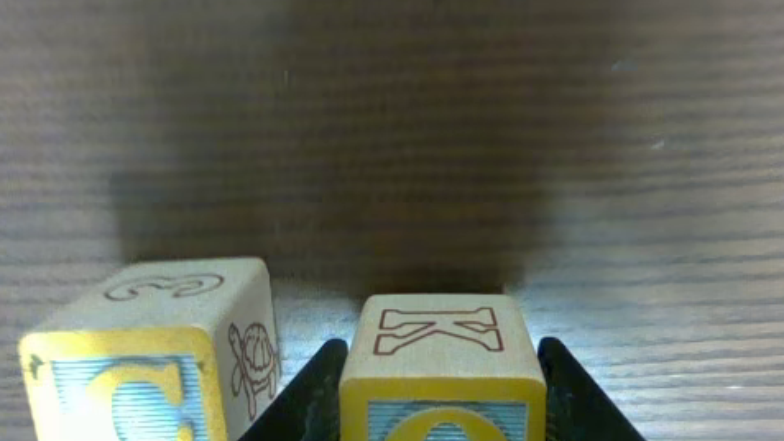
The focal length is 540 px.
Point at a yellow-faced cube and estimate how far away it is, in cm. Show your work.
Pixel: (444, 389)
Edges: (341, 386), (544, 386)
Apparent size = 544 - 341 = 203 px
Real size ≈ 2.8 cm
Depth = focal length * real size / apparent size = 540 * 2.8 / 203 = 7.4 cm
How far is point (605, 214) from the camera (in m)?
0.11
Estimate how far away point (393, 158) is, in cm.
10.6
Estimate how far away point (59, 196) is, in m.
0.11
